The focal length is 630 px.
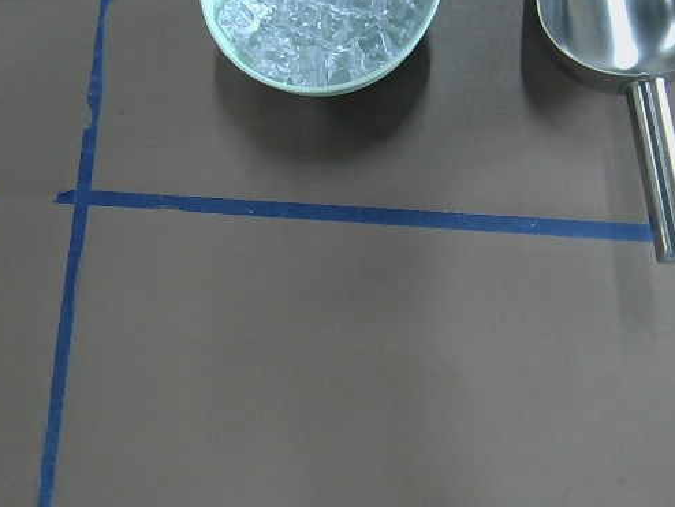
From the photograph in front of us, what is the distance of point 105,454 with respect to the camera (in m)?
0.397

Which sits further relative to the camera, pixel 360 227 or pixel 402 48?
pixel 360 227

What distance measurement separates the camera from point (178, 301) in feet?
1.301

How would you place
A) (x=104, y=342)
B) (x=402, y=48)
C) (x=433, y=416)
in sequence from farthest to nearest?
(x=104, y=342), (x=433, y=416), (x=402, y=48)

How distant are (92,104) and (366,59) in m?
0.190

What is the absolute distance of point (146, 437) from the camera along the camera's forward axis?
0.394m

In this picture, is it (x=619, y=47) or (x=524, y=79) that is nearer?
(x=619, y=47)

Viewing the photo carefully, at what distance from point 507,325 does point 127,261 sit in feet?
0.779

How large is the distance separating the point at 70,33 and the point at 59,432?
0.261 m

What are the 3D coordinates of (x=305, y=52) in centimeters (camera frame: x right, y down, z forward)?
(-1.8, -11.5, 35.6)

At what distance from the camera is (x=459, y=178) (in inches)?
14.88

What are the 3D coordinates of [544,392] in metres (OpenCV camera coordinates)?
(0.118, 0.079, 0.366)

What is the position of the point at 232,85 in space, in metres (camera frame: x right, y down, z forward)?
(-0.067, -0.108, 0.400)

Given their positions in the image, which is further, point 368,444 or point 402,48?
point 368,444

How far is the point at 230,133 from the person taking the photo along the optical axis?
0.398 metres

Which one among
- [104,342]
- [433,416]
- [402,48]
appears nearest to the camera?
[402,48]

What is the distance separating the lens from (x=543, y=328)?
0.368 m

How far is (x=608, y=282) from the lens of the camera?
0.364 m

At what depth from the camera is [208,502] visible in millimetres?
387

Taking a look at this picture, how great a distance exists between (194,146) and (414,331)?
0.180 meters

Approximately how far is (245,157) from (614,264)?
22.9cm

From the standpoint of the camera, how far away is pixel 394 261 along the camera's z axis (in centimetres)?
38.1

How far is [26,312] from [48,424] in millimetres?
72
